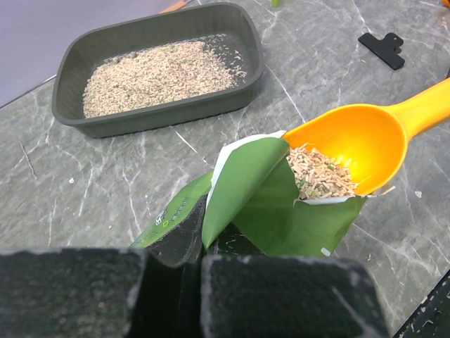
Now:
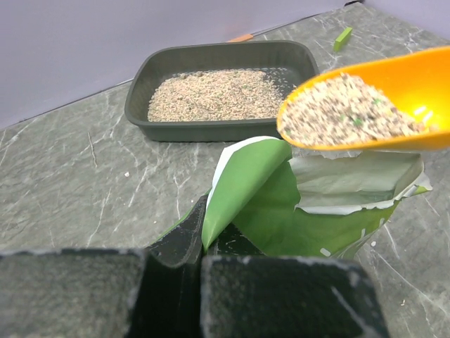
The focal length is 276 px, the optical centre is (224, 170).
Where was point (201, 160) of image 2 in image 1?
[149, 150]
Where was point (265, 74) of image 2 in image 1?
[204, 44]
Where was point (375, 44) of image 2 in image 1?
out of view
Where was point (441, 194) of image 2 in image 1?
hidden
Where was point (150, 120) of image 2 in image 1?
[87, 115]
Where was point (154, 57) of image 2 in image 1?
[76, 44]
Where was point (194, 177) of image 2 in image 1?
[144, 169]
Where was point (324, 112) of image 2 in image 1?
moved
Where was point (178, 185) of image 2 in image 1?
[128, 182]
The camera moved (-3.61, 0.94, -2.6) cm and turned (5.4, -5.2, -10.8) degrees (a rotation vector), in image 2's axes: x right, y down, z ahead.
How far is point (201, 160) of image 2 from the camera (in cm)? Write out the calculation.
Match in image 1: (149, 150)
Lens distortion: small
Corrected for the turn = (149, 150) rotated by (-5.4, 5.2, 10.8) degrees = (178, 165)
Parallax in x = 178 - 201 = -23 px
Pixels from centre = 178 - 224 = -46 px
Depth = (focal length * move right - pixels from centre * move ahead) / parallax = (276 * (-3.61) - (-46) * (-2.6)) / (-23) = (-996.36 - 119.6) / (-23) = -1115.96 / (-23) = 48.5 cm
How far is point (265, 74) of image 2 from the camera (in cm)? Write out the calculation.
Match in image 1: (204, 44)
Lens distortion: small
Corrected for the turn = (204, 44) rotated by (-5.4, 5.2, 10.8) degrees = (250, 75)
Parallax in x = 250 - 265 = -15 px
Pixels from centre = 250 - 224 = 26 px
Depth = (focal length * move right - pixels from centre * move ahead) / parallax = (276 * (-3.61) - 26 * (-2.6)) / (-15) = (-996.36 - (-67.6)) / (-15) = -928.76 / (-15) = 61.9 cm
